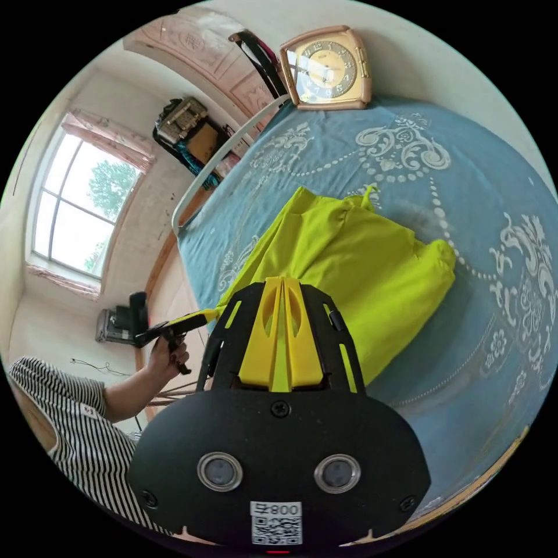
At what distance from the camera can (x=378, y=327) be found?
18.7 centimetres

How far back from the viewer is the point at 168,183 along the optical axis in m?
2.00

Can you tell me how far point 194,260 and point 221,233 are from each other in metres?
0.17

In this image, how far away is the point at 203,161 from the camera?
5.359 ft

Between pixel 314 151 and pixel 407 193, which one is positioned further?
pixel 314 151

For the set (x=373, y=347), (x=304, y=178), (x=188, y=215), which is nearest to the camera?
(x=373, y=347)

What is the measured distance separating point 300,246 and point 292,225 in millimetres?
56

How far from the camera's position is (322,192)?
1.123 feet

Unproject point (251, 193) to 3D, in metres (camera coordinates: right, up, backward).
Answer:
(-0.101, 0.301, -0.497)

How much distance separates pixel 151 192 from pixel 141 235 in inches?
31.66

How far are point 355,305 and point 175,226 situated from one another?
84.2 centimetres

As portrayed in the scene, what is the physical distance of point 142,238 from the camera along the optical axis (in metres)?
2.28

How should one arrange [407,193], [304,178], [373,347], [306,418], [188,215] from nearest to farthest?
[306,418] < [373,347] < [407,193] < [304,178] < [188,215]

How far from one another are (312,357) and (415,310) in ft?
0.61

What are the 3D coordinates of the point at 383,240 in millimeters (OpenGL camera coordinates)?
(151, 62, -209)

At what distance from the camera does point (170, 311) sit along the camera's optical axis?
83.54 inches

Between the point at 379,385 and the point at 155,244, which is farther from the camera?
the point at 155,244

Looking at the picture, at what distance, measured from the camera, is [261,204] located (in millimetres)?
451

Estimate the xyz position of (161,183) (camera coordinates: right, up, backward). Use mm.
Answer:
(-1950, 1611, -1929)

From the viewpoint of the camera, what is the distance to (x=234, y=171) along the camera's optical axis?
635 mm

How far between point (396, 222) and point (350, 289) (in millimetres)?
156

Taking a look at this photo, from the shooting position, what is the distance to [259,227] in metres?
0.42
